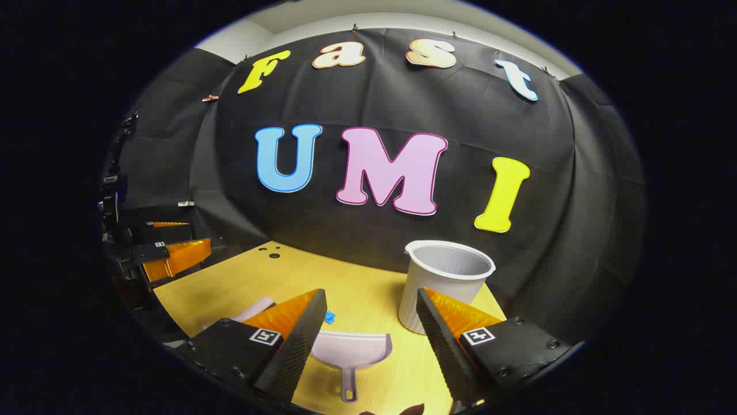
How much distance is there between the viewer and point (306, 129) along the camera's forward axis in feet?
1.972

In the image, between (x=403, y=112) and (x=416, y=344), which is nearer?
(x=416, y=344)

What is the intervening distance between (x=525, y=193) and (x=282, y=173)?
0.960 meters

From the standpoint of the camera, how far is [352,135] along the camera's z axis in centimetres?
57.2

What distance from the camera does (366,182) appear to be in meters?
0.623

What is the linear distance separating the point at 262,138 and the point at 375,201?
563mm

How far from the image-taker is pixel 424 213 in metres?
0.612

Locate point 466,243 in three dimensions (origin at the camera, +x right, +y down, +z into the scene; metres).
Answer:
(0.370, 0.135, 0.621)

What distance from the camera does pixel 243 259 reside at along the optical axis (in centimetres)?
67.5

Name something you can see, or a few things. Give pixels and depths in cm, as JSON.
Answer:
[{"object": "dustpan", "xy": [351, 351], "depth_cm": 30.5}]

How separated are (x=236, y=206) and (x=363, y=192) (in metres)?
0.720

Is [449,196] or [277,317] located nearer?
[277,317]

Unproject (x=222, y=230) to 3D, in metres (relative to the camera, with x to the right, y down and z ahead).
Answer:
(-0.813, 0.118, 0.782)

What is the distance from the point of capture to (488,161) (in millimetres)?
498

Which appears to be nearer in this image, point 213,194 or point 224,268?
point 224,268

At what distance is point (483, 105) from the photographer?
0.430m

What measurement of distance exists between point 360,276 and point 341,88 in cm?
82.7

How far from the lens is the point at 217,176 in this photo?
0.726m
